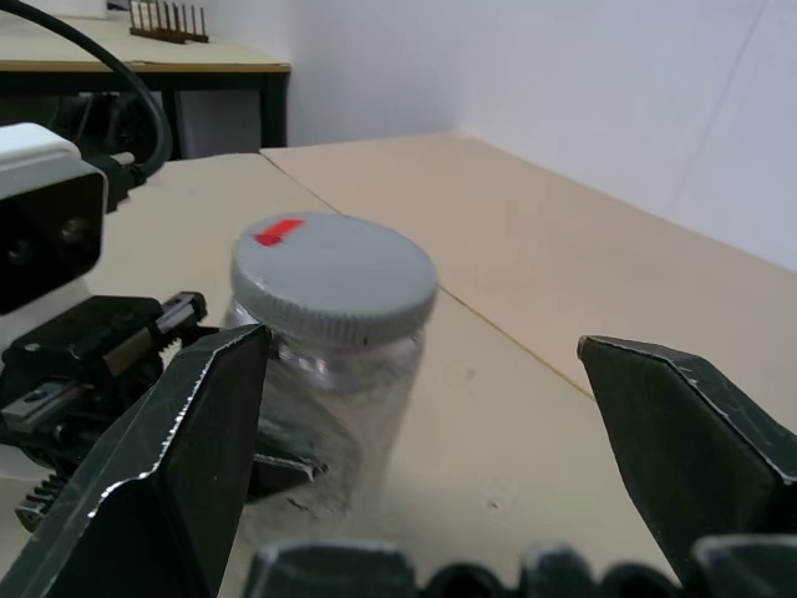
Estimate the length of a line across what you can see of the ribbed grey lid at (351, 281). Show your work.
Actual span ≈ 5.4 cm
Opposite edges: (232, 269), (435, 290)
Span in pixels = √((435 - 232)² + (290 - 269)²) = 204 px
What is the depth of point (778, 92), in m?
0.512
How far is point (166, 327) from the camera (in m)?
0.163
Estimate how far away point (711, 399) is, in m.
0.067
